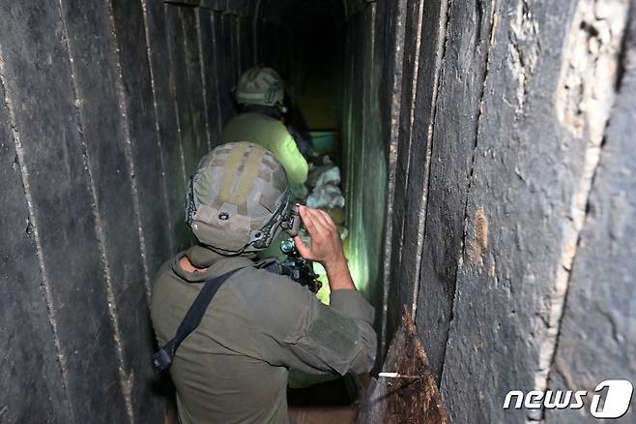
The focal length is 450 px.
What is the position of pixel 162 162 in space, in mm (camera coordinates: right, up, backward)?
(-955, 306, -2750)

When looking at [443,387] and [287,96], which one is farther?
[287,96]

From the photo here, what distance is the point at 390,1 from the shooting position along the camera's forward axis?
229 centimetres

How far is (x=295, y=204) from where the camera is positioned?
81.0 inches

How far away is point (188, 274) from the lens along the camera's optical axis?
176 cm

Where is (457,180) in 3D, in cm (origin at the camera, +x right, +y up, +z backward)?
(41, 9, -132)

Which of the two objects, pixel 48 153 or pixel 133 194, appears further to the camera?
pixel 133 194

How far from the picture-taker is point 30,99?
1.56 meters

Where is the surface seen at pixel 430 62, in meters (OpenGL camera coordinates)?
(0.40, 0.53, -1.59)

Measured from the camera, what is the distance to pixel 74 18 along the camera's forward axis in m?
1.80

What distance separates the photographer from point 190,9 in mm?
3295

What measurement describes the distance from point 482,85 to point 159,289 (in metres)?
1.46

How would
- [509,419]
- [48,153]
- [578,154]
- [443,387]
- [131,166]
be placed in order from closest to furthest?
[578,154]
[509,419]
[443,387]
[48,153]
[131,166]

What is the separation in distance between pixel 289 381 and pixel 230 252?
1.89m

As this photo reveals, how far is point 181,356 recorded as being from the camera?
5.92 ft

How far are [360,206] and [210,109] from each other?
150 centimetres

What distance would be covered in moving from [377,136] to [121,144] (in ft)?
4.67

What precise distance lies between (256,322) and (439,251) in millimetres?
718

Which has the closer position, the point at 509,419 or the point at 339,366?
the point at 509,419

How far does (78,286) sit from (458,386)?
1564 mm

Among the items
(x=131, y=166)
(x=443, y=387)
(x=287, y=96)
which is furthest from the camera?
(x=287, y=96)

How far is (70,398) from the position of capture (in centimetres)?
187

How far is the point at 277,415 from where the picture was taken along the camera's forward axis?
2041 mm
